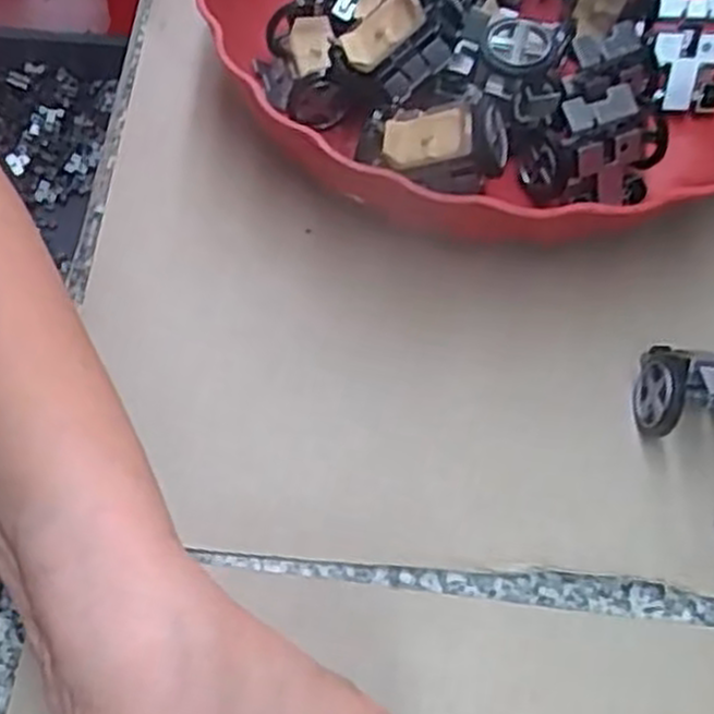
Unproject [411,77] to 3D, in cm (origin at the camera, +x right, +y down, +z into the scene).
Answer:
(2.0, -11.0, 36.1)

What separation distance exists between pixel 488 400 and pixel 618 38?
163 mm

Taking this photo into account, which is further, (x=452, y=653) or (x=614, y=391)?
(x=614, y=391)

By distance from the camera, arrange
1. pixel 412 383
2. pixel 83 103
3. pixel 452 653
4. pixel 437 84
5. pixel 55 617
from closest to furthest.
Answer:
pixel 55 617, pixel 452 653, pixel 412 383, pixel 437 84, pixel 83 103

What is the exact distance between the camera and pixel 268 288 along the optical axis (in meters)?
0.33

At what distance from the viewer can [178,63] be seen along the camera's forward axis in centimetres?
40.0

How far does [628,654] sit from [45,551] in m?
0.18

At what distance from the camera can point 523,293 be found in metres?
0.34

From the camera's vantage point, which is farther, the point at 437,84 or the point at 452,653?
the point at 437,84

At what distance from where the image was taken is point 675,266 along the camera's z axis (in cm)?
36.3

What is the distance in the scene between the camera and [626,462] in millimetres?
313

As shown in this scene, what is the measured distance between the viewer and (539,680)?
267 millimetres

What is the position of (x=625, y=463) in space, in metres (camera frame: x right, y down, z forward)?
(0.090, 0.037, 0.312)

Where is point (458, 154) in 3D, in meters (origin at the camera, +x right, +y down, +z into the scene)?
(0.035, -0.072, 0.326)

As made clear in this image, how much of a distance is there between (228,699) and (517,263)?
21.2 centimetres

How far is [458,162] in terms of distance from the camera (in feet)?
1.08

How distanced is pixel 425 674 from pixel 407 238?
0.534 ft

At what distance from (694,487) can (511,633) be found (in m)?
0.09

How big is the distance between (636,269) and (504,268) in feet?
0.17

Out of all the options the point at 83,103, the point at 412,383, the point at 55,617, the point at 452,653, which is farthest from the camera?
the point at 83,103

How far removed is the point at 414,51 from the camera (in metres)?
0.35

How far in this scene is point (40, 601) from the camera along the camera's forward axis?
0.640 feet

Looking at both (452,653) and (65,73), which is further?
(65,73)
